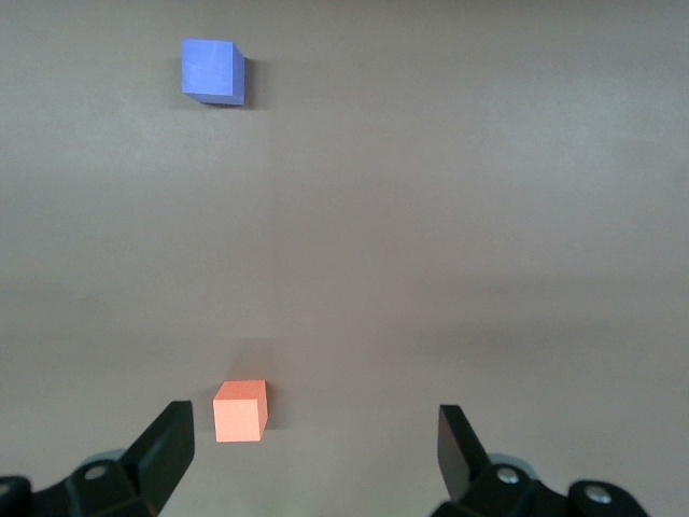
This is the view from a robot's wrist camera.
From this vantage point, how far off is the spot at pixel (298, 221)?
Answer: I'd say 579 mm.
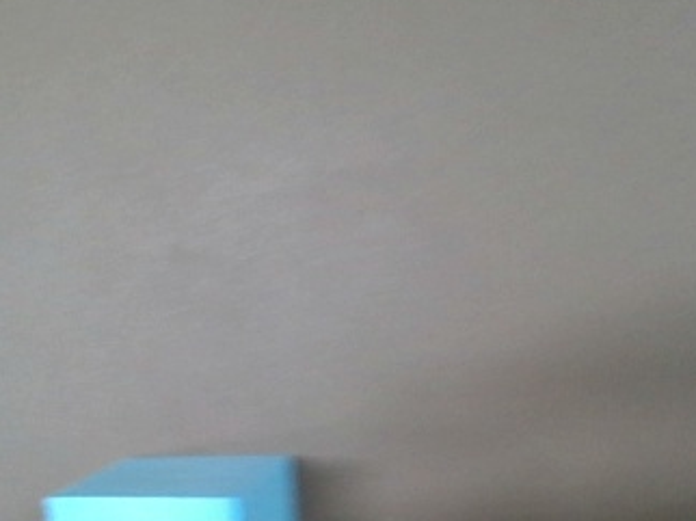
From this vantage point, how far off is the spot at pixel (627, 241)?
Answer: I'd say 272 mm.
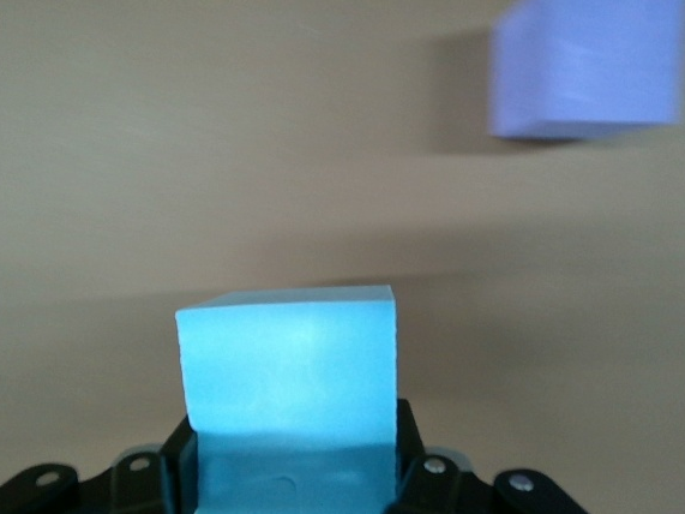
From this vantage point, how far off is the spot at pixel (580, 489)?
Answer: I'd say 297 mm.
